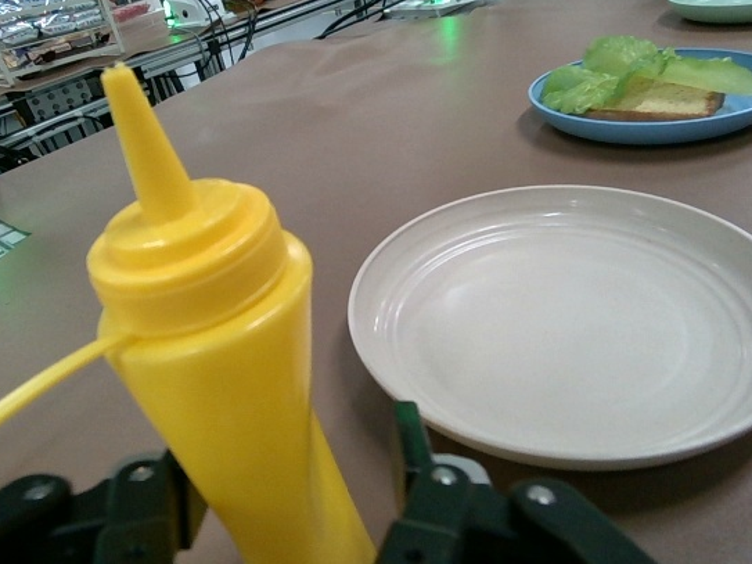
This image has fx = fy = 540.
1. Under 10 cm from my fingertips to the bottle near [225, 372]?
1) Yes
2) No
1) Yes
